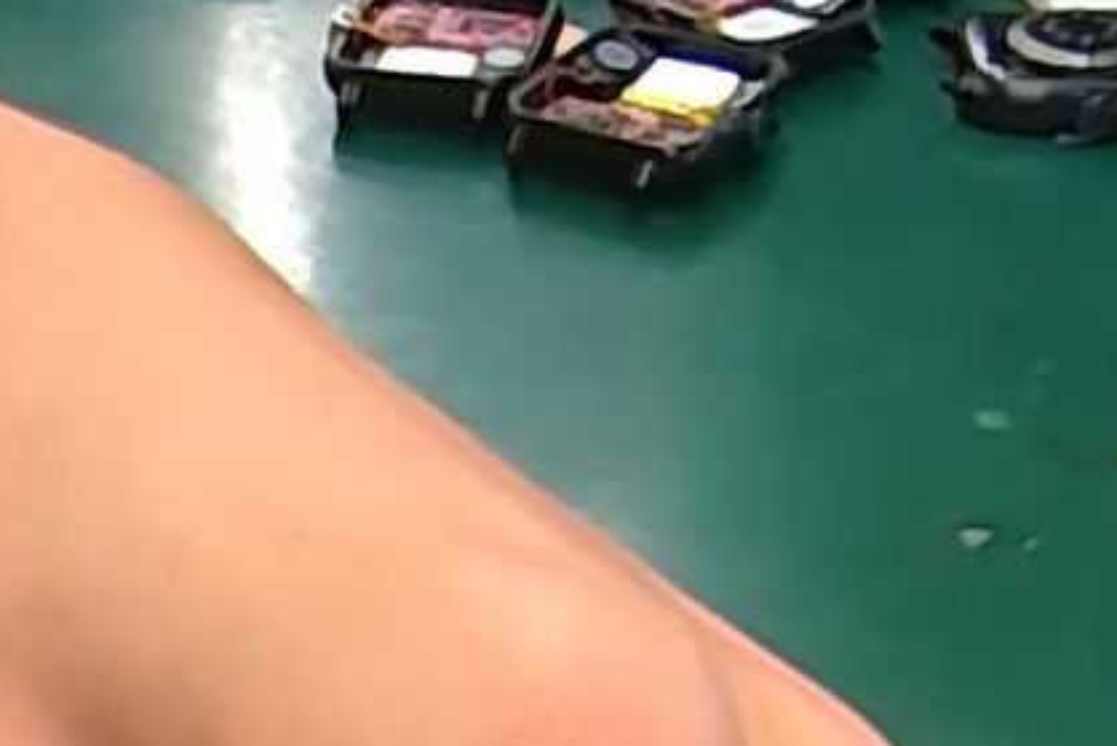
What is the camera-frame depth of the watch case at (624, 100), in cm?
31.6
